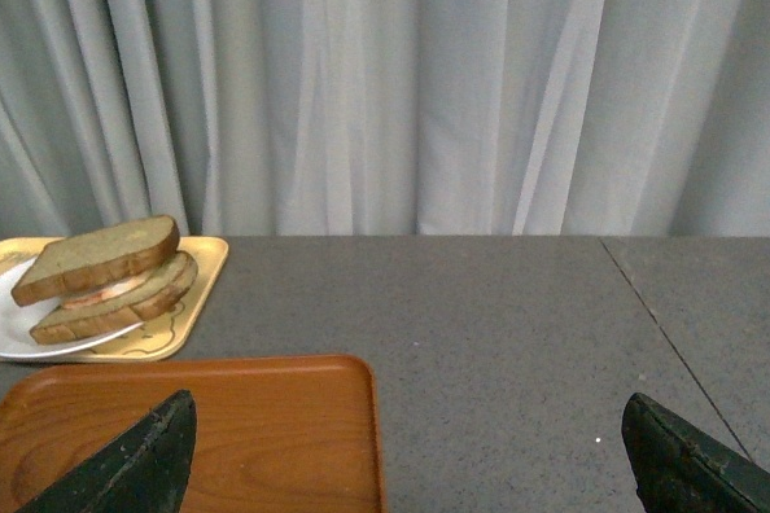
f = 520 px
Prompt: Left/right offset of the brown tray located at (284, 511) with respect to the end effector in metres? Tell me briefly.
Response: Roughly 0.064 m to the left.

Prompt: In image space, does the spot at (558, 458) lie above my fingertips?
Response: No.

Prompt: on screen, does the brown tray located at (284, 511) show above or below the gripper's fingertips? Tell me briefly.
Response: In the shot, the brown tray located at (284, 511) is below the gripper's fingertips.

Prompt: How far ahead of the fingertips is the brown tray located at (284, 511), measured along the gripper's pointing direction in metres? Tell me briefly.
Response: Around 0.150 m forward.

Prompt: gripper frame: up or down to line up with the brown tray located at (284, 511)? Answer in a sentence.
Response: Go down.

